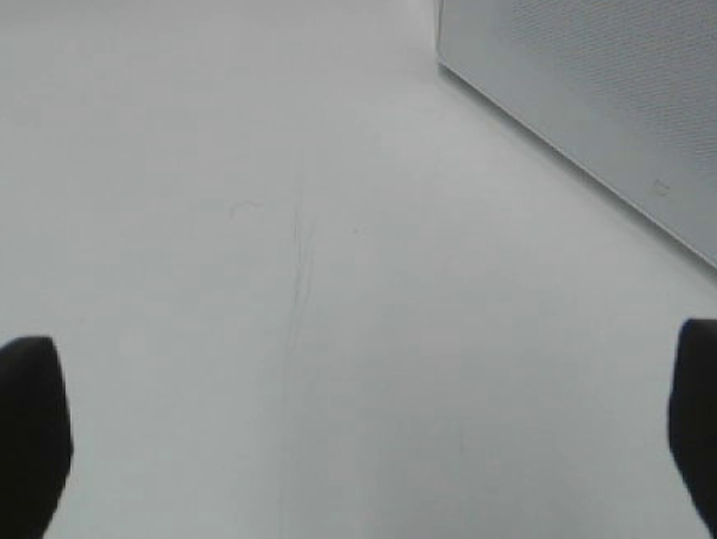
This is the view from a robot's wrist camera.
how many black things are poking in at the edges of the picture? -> two
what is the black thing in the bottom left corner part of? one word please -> gripper
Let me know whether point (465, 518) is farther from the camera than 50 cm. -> No
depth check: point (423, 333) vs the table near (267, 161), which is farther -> The table near (267, 161)
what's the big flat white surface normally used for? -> putting things on
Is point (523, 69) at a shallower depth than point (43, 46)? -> Yes
